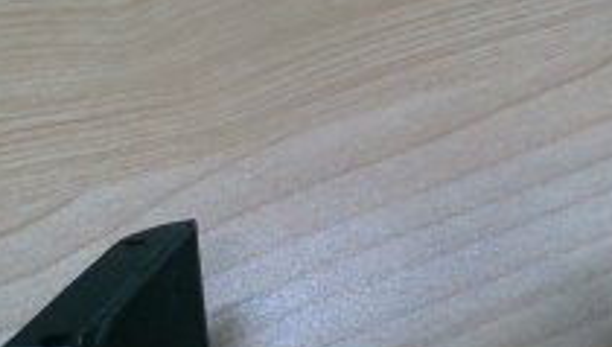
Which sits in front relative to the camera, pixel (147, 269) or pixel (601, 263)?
It looks like pixel (147, 269) is nearer.
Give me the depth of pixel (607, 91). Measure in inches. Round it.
Estimated at 5 in.
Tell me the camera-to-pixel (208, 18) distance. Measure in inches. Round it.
Somewhere near 6 in.
